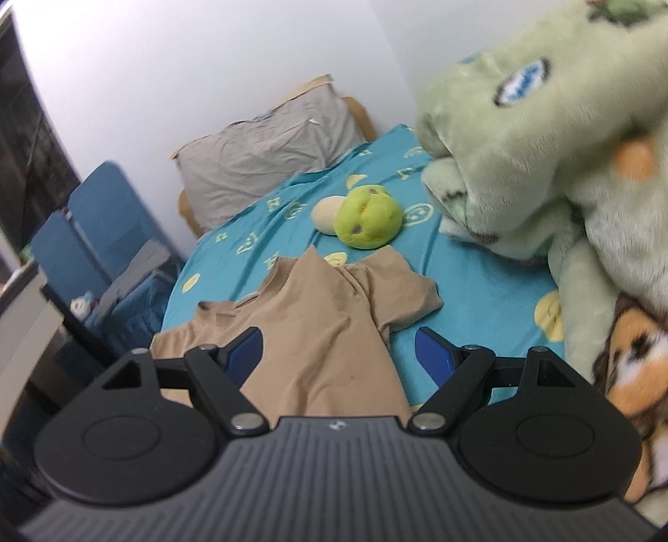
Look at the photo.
| closer to viewer the green plush ball at pixel (370, 216) vs the pillow at pixel (267, 145) | the green plush ball |
| closer to viewer the spot at pixel (394, 210) vs the spot at pixel (170, 255) | the spot at pixel (394, 210) |
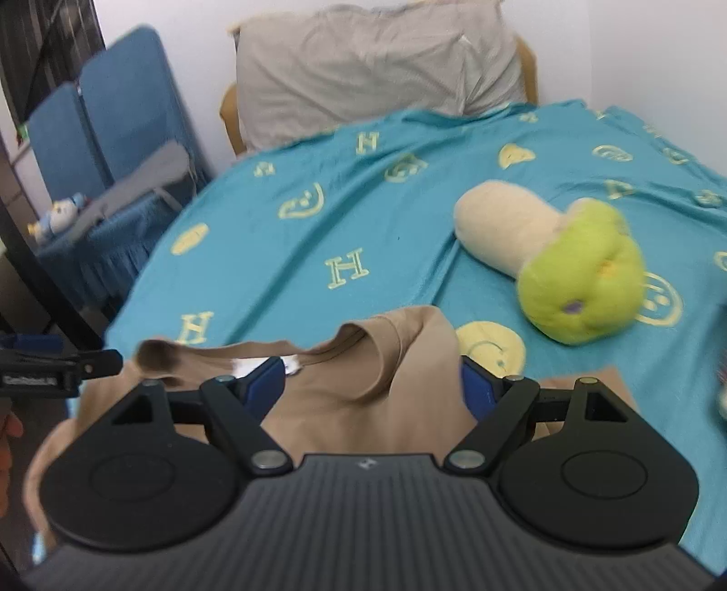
| closer to viewer the tan shirt at pixel (346, 409) vs the grey pillow at pixel (364, 59) | the tan shirt |
| closer to viewer the spot at pixel (211, 26) vs the spot at pixel (350, 262) | the spot at pixel (350, 262) |
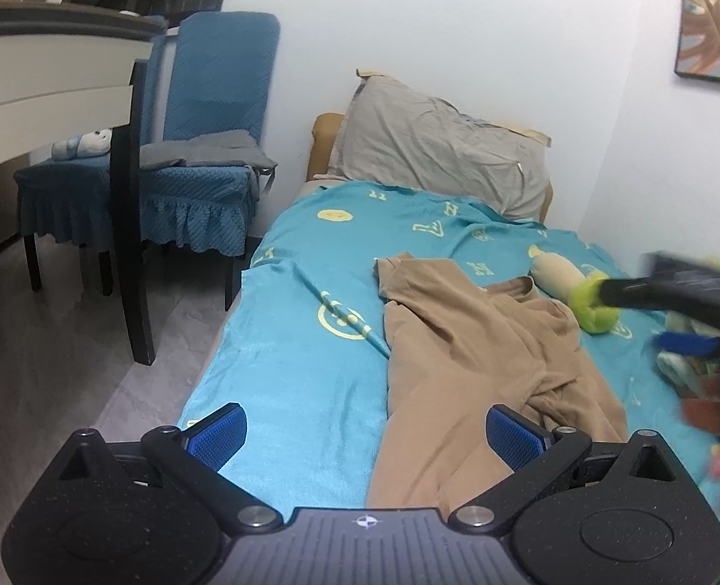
| closer to viewer the tan T-shirt at pixel (469, 350) vs the table leg at pixel (134, 240) | the tan T-shirt |
| closer to viewer the grey pillow at pixel (439, 145) vs the spot at pixel (638, 415) | the spot at pixel (638, 415) |
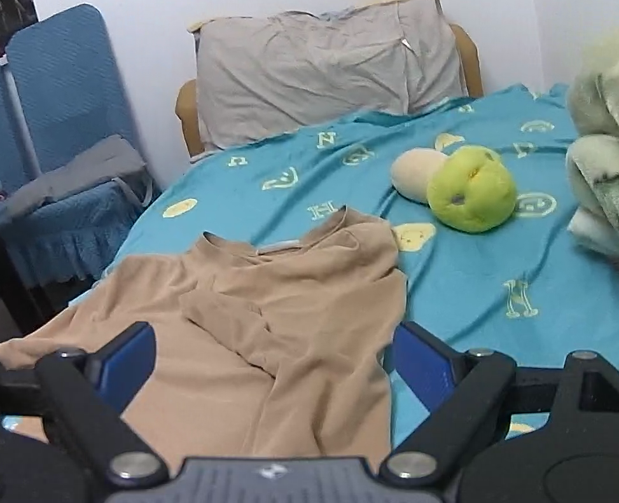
| closer to viewer the spot at pixel (437, 80) vs the green plush toy at pixel (471, 189) | the green plush toy at pixel (471, 189) |
| closer to viewer the blue chair at pixel (58, 122) vs the grey pillow at pixel (319, 74) | the grey pillow |
